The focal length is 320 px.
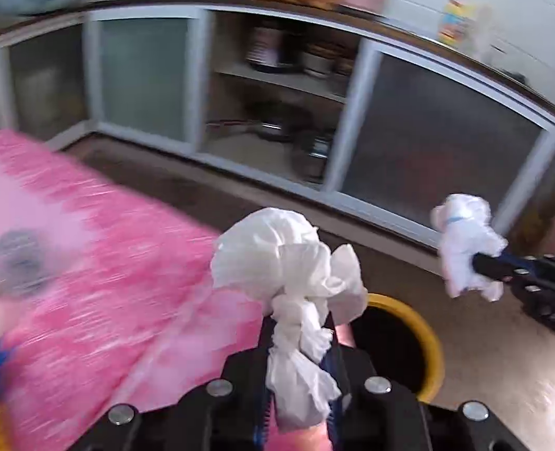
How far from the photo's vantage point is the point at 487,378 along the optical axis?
0.781 metres

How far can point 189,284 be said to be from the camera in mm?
271

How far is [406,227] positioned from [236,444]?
1.063 metres

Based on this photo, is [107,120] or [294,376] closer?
[294,376]

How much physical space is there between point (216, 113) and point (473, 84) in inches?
36.16

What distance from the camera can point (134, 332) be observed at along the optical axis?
0.743 feet

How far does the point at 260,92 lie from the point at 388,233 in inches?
35.43

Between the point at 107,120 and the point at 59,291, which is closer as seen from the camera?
the point at 59,291

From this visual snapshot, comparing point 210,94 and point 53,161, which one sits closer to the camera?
point 53,161

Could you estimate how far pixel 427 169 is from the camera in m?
0.900

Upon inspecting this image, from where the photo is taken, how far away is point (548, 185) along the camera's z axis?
1.151 meters

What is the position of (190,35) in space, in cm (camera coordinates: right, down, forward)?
(-29.6, -63.7, 91.1)

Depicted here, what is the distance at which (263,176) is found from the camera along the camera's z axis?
46.06 inches

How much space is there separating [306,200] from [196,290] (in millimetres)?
925

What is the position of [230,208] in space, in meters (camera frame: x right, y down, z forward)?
(-0.179, -0.065, 1.216)

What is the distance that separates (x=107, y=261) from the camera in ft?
0.905

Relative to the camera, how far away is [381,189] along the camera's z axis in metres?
1.013

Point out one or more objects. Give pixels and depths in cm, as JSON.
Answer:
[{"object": "tissue wad", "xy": [290, 268], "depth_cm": 11.1}]
